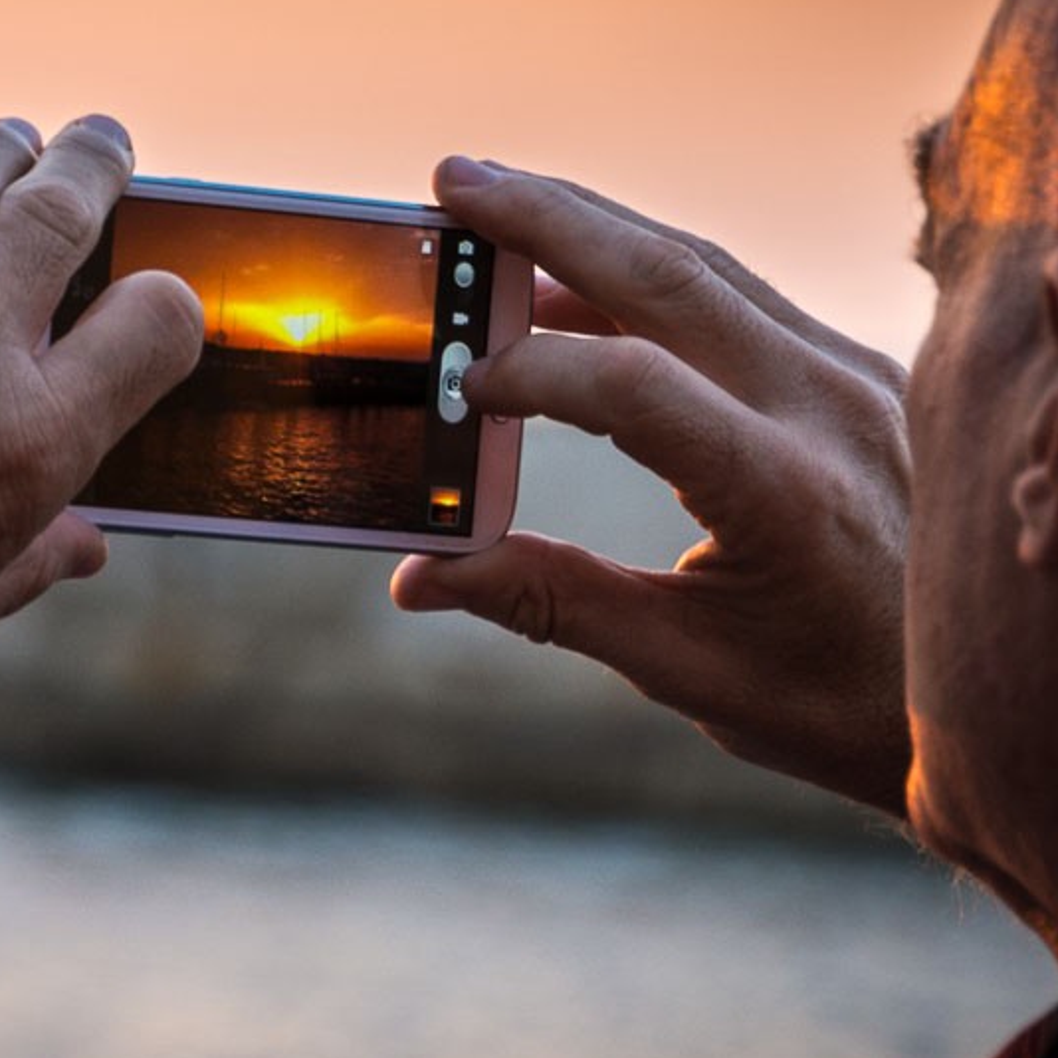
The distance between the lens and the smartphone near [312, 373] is 0.799m.
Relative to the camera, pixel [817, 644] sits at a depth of 0.733m.
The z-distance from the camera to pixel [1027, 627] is 0.580m.
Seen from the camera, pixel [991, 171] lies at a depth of 0.605m.
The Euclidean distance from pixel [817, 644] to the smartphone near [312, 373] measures 0.125m.
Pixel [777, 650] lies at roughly 0.736m from the camera.
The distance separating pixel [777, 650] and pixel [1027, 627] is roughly 0.157m.
